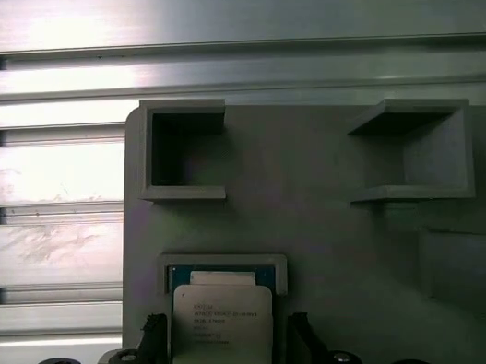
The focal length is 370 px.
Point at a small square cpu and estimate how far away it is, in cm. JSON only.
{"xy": [221, 335], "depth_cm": 15.5}
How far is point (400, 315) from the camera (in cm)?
17.0
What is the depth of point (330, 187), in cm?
17.5
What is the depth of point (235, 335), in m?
0.155
